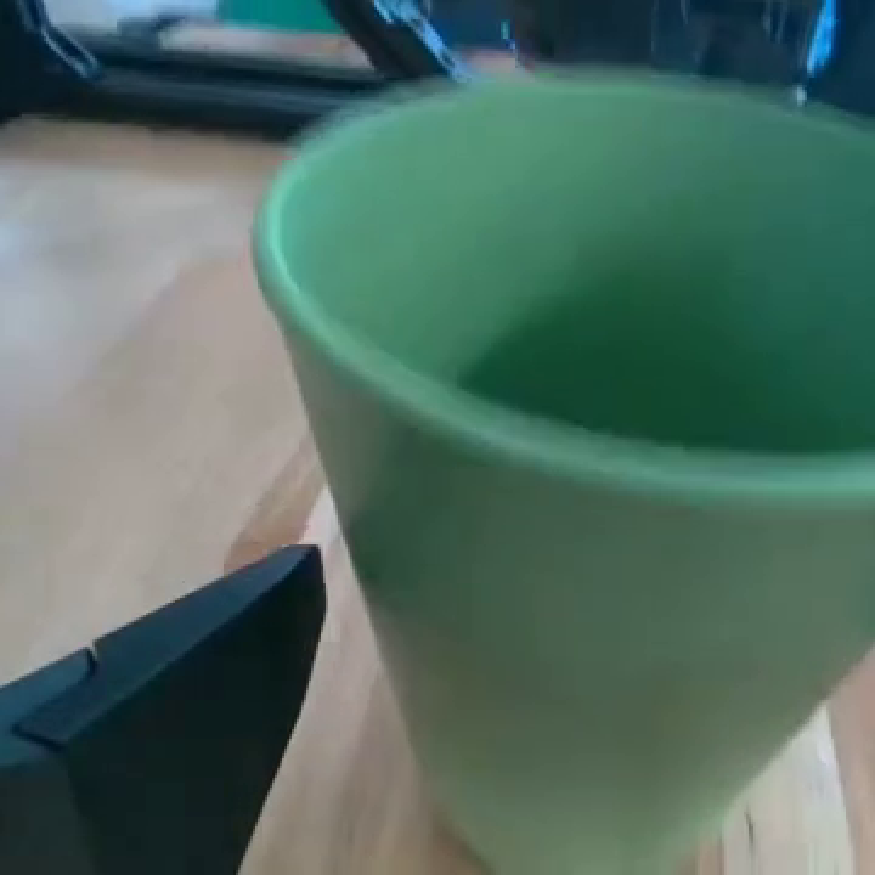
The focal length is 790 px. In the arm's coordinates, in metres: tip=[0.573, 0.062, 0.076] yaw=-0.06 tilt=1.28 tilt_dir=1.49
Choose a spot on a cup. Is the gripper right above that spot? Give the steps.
Cup: at (657, 487)
Spot straight below the gripper: (582, 838)
Gap right in the image ≈ -0.005 m (measured in the arm's xy plane; from this camera angle, the point appears right of the landing spot)
Gap up in the image ≈ -0.033 m (measured in the arm's xy plane; from this camera angle, the point appears above the landing spot)
Image right, in the arm's axes = (cos(yaw), sin(yaw)) = (cos(-0.06), sin(-0.06)) = (0.998, -0.060)
Image up, in the arm's axes = (-sin(yaw), cos(yaw)) = (0.060, 0.998)
Move = gap right * image right + gap up * image up = -0.005 * (0.998, -0.060) + (-0.033) * (0.060, 0.998) = (-0.007, -0.033) m
Goal = tip + move = (0.573, 0.062) + (-0.007, -0.033) = (0.566, 0.029) m
Distance to move = sqrt((-0.007)^2 + (-0.033)^2) = 0.034 m
Lined up (within 0.02 m)? 0.034 >= 0.02, so no
